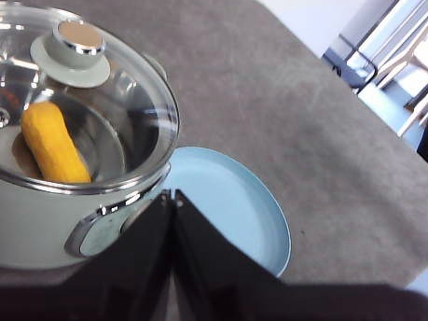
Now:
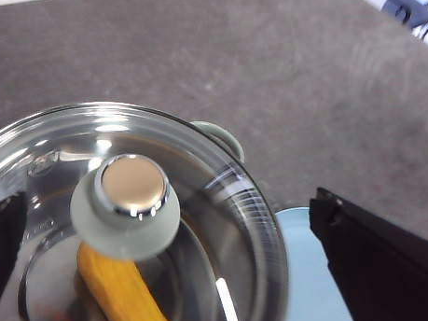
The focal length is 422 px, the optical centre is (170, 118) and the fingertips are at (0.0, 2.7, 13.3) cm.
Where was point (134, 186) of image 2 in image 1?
[81, 38]
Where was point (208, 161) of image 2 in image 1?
[136, 73]
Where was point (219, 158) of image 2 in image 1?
[146, 72]
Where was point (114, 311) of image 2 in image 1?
[44, 148]
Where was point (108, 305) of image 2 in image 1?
[40, 144]
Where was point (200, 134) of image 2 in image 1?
[136, 53]
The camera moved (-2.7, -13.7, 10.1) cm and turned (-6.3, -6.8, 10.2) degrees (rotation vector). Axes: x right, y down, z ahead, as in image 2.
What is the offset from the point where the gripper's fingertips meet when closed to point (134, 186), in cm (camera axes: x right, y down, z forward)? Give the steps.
Match in image 1: (81, 38)
Lens distortion: small
Corrected for the turn = (81, 38) rotated by (6.3, 6.8, -10.2) degrees = (114, 4)
Disparity in y = 4 - 186 = -182 px
Pixels from centre = 4 - 118 = -114 px
Depth = (focal length * move down - pixels from centre * move ahead) / disparity = (422 * (-13.7) - (-114) * 10.1) / (-182) = (-5781.4 - (-1151.4)) / (-182) = -4630 / (-182) = 25.4 cm
Right of the camera = (x - centre x) * depth / focal length = (134 - 170) * 25.4 / 422 = -2.2 cm
Down from the camera = (y - centre y) * depth / focal length = (186 - 118) * 25.4 / 422 = 4.1 cm
Offset = (right, down, depth) - fingertips = (-2.2, 4.1, 25.4) - (0.0, 2.7, 13.3) = (-2.2, 1.4, 12.1) cm
Between the fingers? no
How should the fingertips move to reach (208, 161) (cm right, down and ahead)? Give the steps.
Match in image 1: (136, 73)
Lens distortion: small
Corrected for the turn = (136, 73) rotated by (6.3, 6.8, -10.2) degrees = (174, 28)
Disparity in y = 28 - 161 = -133 px
Pixels from centre = 28 - 118 = -90 px
Depth = (focal length * move down - pixels from centre * move ahead) / disparity = (422 * (-13.7) - (-90) * 10.1) / (-133) = (-5781.4 - (-909)) / (-133) = -4872.4 / (-133) = 36.6 cm
Right of the camera = (x - centre x) * depth / focal length = (208 - 170) * 36.6 / 422 = 3.3 cm
Down from the camera = (y - centre y) * depth / focal length = (161 - 118) * 36.6 / 422 = 3.7 cm
Offset = (right, down, depth) - fingertips = (3.3, 3.7, 36.6) - (0.0, 2.7, 13.3) = (3.3, 1.0, 23.3) cm
Between the fingers? no
